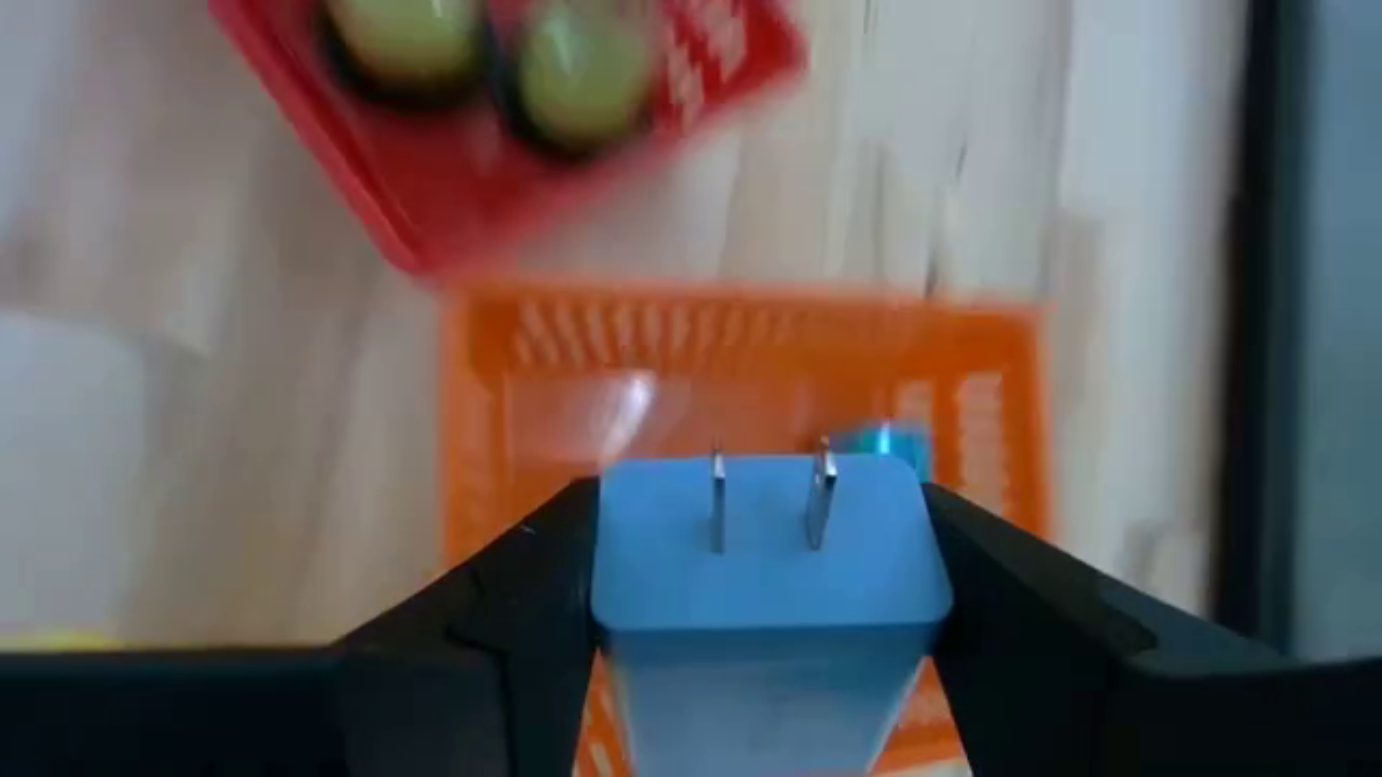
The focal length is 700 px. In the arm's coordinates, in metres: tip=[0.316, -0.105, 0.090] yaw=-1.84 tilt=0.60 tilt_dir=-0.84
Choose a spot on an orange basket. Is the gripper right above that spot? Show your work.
Orange basket: at (597, 374)
Spot straight below the gripper: (759, 509)
Offset right in the image ≈ -0.004 m
Offset up in the image ≈ 0.035 m
Image right, in the arm's axes = (cos(yaw), sin(yaw)) = (cos(-1.84), sin(-1.84)) = (-0.266, -0.964)
Image up, in the arm's axes = (-sin(yaw), cos(yaw)) = (0.964, -0.266)
Move = offset right × image right + offset up × image up = -0.004 × (-0.266, -0.964) + 0.035 × (0.964, -0.266) = (0.035, -0.005) m
Target = tip + move = (0.316, -0.105) + (0.035, -0.005) = (0.351, -0.110) m
Length of the move = √(0.035² + (-0.005)²) = 0.035 m
Lined up (within 0.02 m)? 0.035 ≥ 0.02, so no
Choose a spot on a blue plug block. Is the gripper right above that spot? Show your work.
Blue plug block: at (769, 635)
Spot straight below the gripper: (759, 509)
Offset right in the image ≈ -0.011 m
Offset up in the image ≈ -0.013 m
Image right, in the arm's axes = (cos(yaw), sin(yaw)) = (cos(-1.84), sin(-1.84)) = (-0.266, -0.964)
Image up, in the arm's axes = (-sin(yaw), cos(yaw)) = (0.964, -0.266)
Move = offset right × image right + offset up × image up = -0.011 × (-0.266, -0.964) + (-0.013) × (0.964, -0.266) = (-0.010, 0.014) m
Target = tip + move = (0.316, -0.105) + (-0.010, 0.014) = (0.306, -0.091) m
Length of the move = √((-0.010)² + 0.014²) = 0.017 m
Lined up (within 0.02 m)? 0.017 < 0.02, so yes
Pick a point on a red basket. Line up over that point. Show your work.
Red basket: at (448, 186)
Spot straight below the gripper: (759, 509)
Offset right in the image ≈ -0.049 m
Offset up in the image ≈ 0.086 m
Image right, in the arm's axes = (cos(yaw), sin(yaw)) = (cos(-1.84), sin(-1.84)) = (-0.266, -0.964)
Image up, in the arm's axes = (-sin(yaw), cos(yaw)) = (0.964, -0.266)
Move = offset right × image right + offset up × image up = -0.049 × (-0.266, -0.964) + 0.086 × (0.964, -0.266) = (0.096, 0.024) m
Target = tip + move = (0.316, -0.105) + (0.096, 0.024) = (0.412, -0.081) m
Length of the move = √(0.096² + 0.024²) = 0.099 m
Already lined up (within 0.02 m)? 0.099 ≥ 0.02, so no
